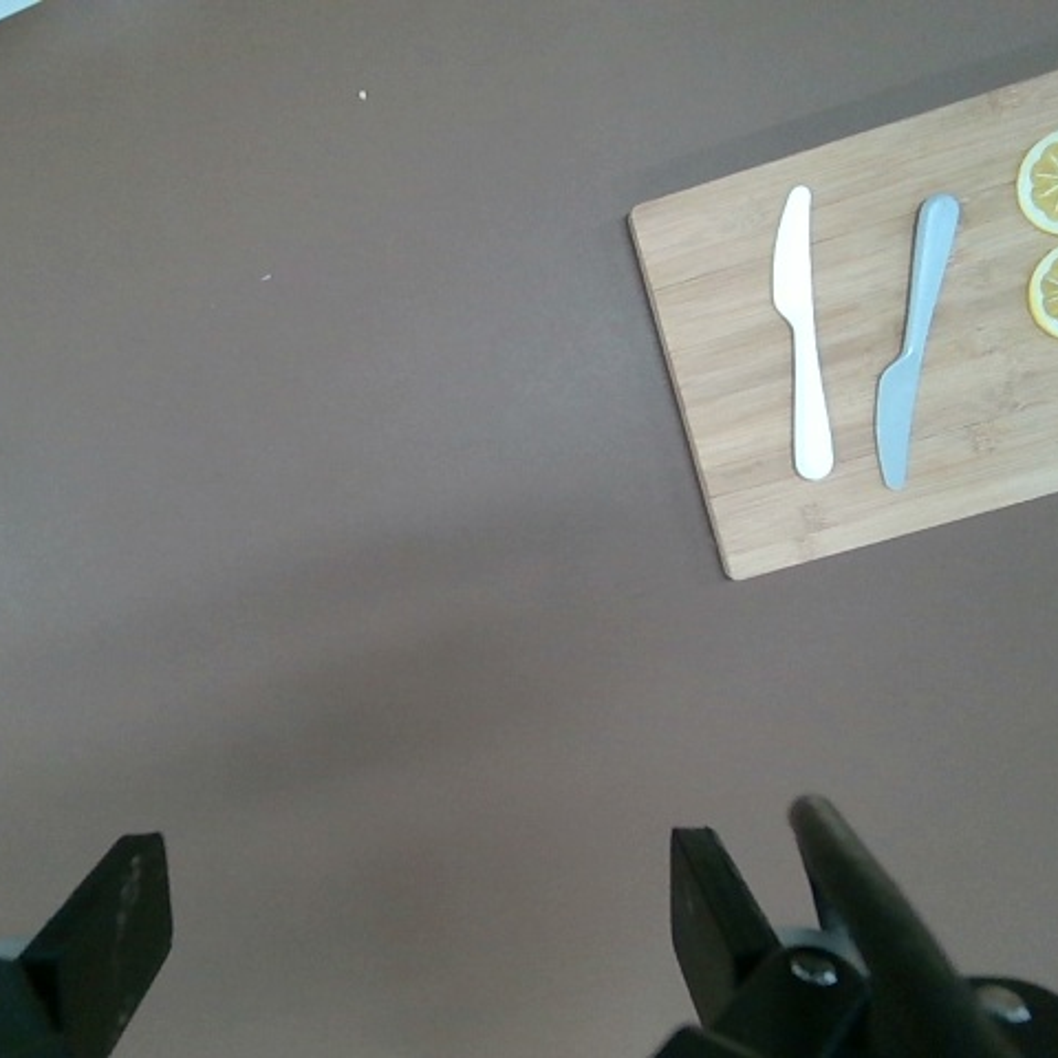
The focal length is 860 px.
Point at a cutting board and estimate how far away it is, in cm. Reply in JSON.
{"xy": [867, 331], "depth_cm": 51.6}
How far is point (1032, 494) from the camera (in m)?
0.521
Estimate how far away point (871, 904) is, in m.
0.110
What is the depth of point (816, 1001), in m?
0.097
